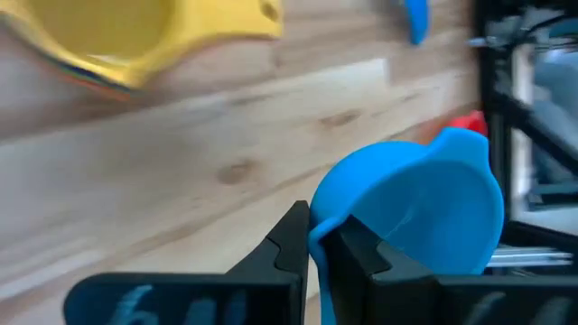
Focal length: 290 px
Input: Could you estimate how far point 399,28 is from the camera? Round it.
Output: 13 inches or so.
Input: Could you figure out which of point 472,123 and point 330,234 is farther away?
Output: Point 472,123, it's more distant.
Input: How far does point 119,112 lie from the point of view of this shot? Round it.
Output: 8 inches from the camera.
